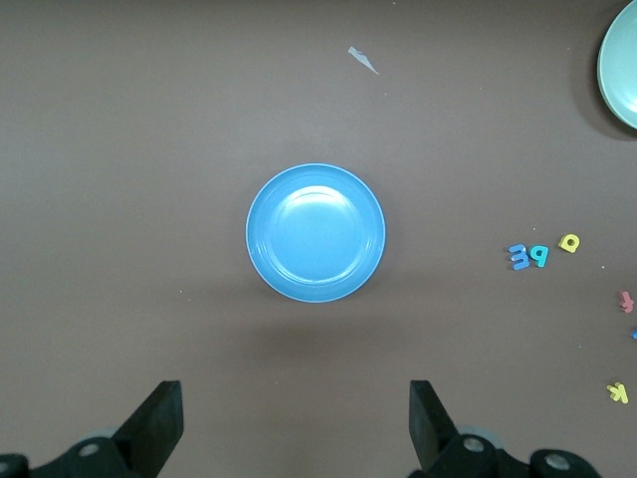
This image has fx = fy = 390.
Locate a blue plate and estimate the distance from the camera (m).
(314, 233), 0.562 meters
